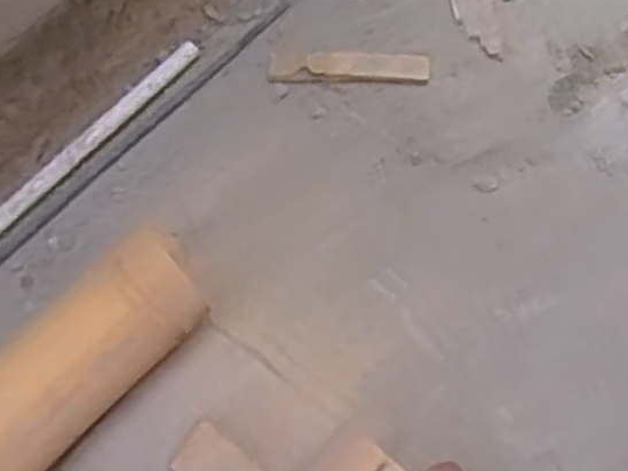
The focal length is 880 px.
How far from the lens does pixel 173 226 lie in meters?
0.752

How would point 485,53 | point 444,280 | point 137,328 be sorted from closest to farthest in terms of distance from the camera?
point 137,328
point 444,280
point 485,53

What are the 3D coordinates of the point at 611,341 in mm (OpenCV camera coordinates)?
(231, 82, 672)

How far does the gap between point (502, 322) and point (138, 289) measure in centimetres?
27.9

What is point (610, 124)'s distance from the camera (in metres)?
0.739

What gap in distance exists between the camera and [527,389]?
0.670 meters

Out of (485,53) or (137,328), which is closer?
(137,328)

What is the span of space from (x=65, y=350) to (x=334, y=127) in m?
0.290

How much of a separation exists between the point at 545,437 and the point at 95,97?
0.473 meters

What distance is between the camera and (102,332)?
62.4 centimetres

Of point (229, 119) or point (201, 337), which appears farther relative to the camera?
point (229, 119)

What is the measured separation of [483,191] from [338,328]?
0.547 ft

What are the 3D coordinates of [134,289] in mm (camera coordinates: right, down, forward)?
(-122, 36, 625)

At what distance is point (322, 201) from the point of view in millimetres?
742

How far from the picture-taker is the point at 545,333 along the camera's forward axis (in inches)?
26.86

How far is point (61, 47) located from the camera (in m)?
0.705

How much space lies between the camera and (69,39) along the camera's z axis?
0.699 metres

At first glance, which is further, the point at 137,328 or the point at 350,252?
the point at 350,252

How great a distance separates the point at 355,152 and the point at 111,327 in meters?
0.254

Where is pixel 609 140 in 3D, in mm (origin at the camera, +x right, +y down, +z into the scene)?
(255, -82, 733)

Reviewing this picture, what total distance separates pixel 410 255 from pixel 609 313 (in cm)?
16.5

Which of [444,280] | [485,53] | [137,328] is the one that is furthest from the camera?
[485,53]

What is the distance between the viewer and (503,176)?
73.2cm
